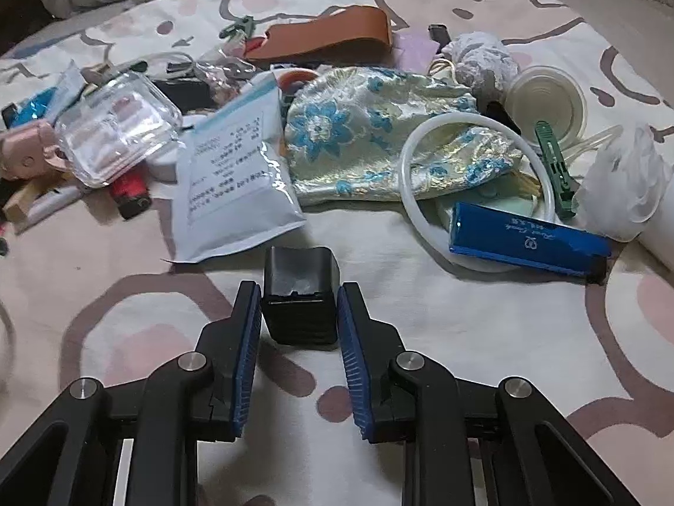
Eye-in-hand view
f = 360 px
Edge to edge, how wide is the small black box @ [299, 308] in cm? 2.2 centimeters
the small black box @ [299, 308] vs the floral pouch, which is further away the floral pouch
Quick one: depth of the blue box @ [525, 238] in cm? 12.2 centimeters
